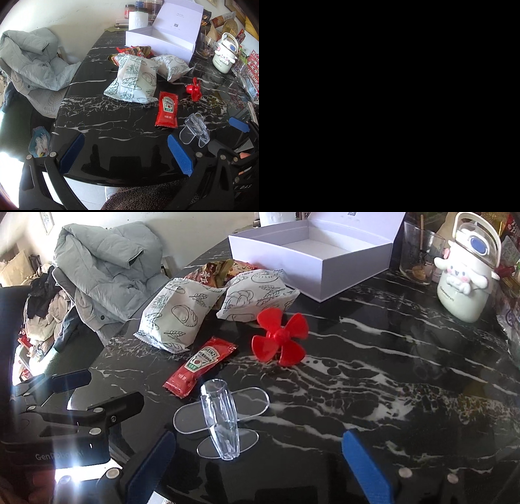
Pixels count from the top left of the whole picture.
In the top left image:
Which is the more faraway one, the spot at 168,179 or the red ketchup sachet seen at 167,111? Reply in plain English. Between the spot at 168,179 and the red ketchup sachet seen at 167,111, the object deeper in the scene is the red ketchup sachet seen at 167,111.
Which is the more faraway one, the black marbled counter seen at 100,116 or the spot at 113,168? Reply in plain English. Between the black marbled counter seen at 100,116 and the spot at 113,168, the object deeper in the scene is the black marbled counter seen at 100,116.
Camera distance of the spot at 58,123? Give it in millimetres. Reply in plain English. From where the picture was taken, the spot at 58,123 is about 146 millimetres away.
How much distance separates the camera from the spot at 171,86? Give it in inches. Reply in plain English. The spot at 171,86 sits 7.8 inches from the camera.
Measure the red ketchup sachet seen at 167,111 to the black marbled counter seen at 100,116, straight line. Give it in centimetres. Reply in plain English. In the real scene, the red ketchup sachet seen at 167,111 and the black marbled counter seen at 100,116 are separated by 11.0 centimetres, point to point.
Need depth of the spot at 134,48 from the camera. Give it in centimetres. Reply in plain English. The depth of the spot at 134,48 is 19.4 centimetres.
